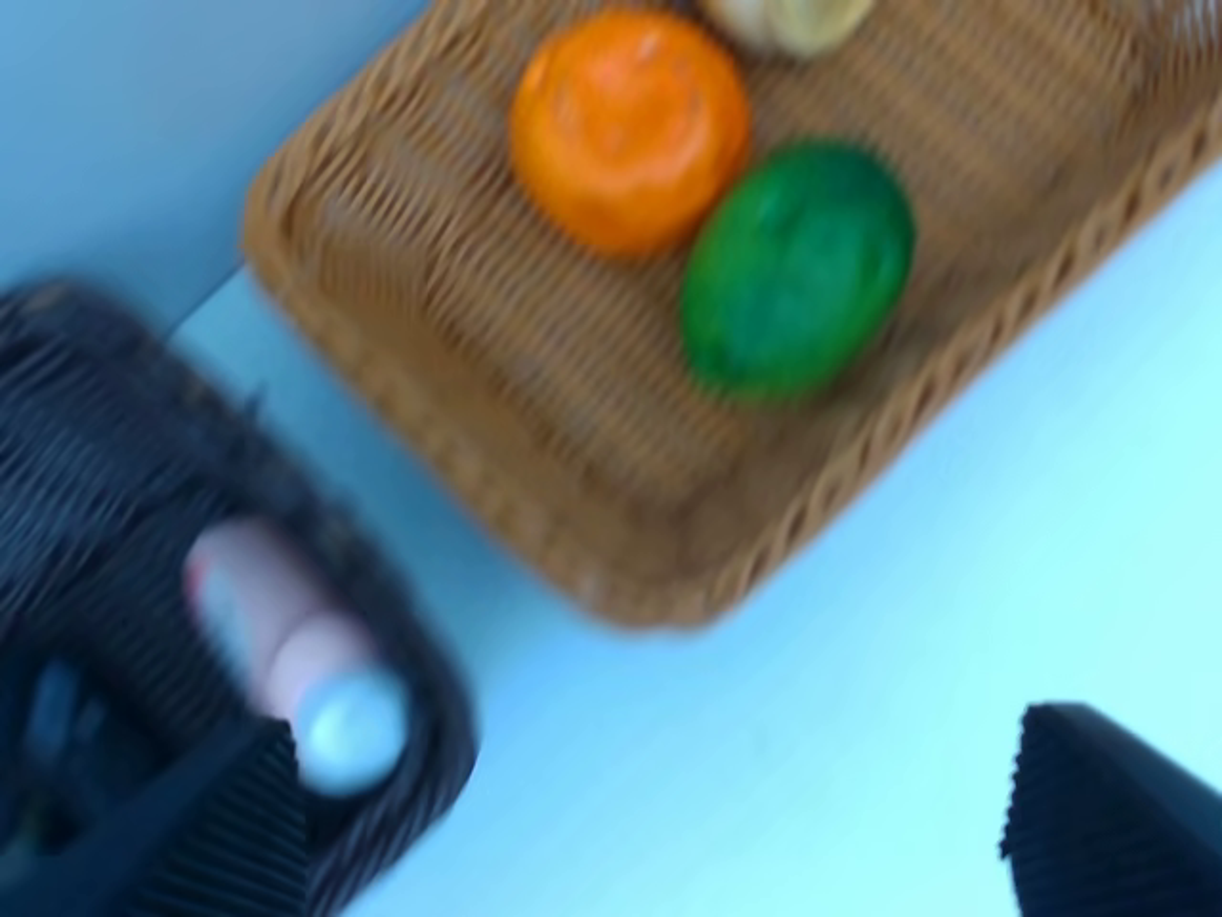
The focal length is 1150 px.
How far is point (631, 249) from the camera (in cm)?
35.0
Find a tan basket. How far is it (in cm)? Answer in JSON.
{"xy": [1037, 123], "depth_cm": 37.0}
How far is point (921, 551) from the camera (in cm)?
36.8
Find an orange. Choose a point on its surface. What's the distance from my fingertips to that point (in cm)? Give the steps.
Where the fingertips would meet: pixel (652, 748), depth ~ 12.4 cm
Orange: pixel (631, 123), depth ~ 33.1 cm
Forward = object depth - fingertip depth = 33.1 - 12.4 = 20.7 cm
Right of the fingertips ~ 0.0 cm
Down from the fingertips ~ -12.8 cm
Distance = sqrt(forward**2 + right**2 + down**2) = sqrt(20.7**2 + 0.0**2 + (-12.8)**2) = 24.3 cm
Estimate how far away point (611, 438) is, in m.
0.377
